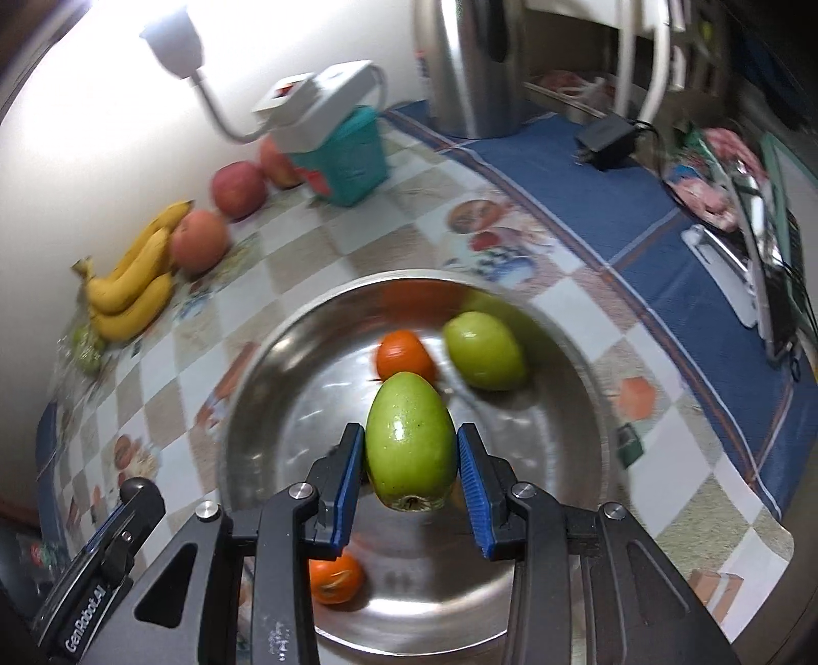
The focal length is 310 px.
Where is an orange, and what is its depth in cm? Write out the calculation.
Position in the image: (403, 355)
Opposite edges: (375, 353), (431, 358)
Size in pixels = sqrt((431 - 375)^2 + (358 - 353)^2) = 56 px
True size ≈ 3.2 cm
Distance from the camera = focal length * true size / size in pixels = 310 * 3.2 / 56 = 17.7 cm
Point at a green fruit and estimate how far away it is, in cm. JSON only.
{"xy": [410, 441], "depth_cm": 10.5}
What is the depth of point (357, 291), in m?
0.201
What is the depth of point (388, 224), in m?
0.264
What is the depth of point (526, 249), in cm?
22.5
